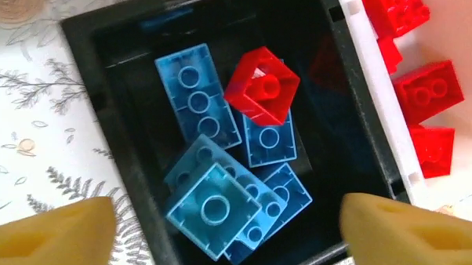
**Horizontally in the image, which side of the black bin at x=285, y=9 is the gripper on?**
left

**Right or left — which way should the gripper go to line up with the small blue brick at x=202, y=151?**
left

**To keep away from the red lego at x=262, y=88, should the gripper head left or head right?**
left

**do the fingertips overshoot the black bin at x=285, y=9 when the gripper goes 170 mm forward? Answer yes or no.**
yes

